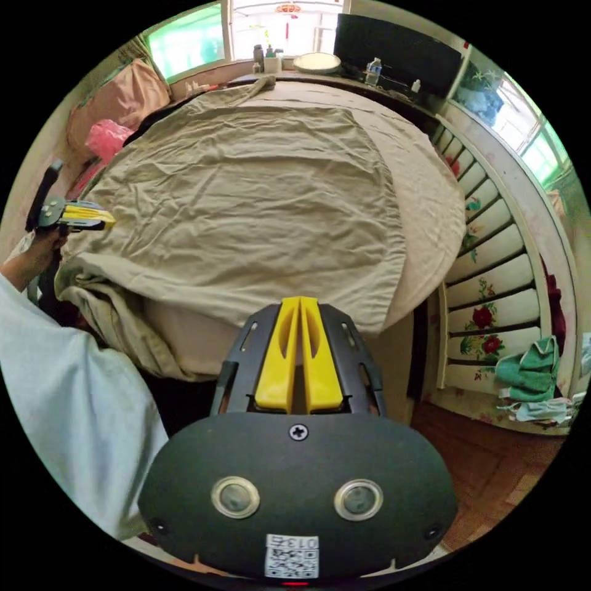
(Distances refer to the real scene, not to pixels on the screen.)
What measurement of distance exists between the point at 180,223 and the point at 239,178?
120 mm

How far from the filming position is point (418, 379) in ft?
3.003

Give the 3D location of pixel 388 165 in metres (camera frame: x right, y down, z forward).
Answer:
(0.200, -0.289, 0.274)

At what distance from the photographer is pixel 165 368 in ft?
0.522

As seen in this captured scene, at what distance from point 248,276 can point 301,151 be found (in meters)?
0.263

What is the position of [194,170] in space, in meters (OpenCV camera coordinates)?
(-0.193, -0.244, 0.236)

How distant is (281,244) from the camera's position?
20.8 cm

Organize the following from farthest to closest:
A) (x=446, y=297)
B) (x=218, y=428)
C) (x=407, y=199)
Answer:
1. (x=446, y=297)
2. (x=407, y=199)
3. (x=218, y=428)

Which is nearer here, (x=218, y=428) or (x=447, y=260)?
(x=218, y=428)

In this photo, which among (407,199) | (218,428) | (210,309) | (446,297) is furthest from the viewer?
(446,297)

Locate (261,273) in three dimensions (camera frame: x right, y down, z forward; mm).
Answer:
(-41, -31, 199)

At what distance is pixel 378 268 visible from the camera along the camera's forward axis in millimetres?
206

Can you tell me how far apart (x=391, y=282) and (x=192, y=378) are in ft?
0.901

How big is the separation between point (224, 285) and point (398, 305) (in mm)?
221

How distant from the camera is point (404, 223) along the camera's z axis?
235 millimetres

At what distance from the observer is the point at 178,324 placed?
0.186m

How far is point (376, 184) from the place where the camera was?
238 mm

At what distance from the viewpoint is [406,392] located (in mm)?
989

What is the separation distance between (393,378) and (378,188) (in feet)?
3.881

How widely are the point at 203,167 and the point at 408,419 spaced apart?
170.9 centimetres

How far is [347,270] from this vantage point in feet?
0.669

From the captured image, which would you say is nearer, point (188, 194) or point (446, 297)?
point (188, 194)

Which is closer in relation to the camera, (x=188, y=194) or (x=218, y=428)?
(x=218, y=428)
